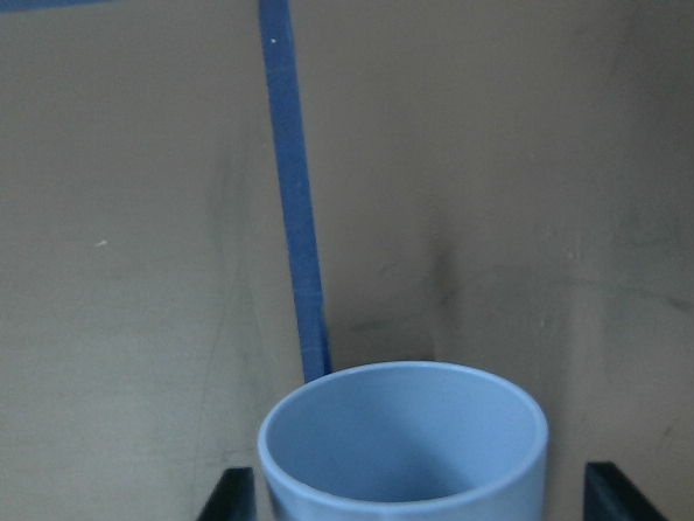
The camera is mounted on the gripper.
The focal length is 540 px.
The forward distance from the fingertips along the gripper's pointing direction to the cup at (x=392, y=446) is 2.0 cm.
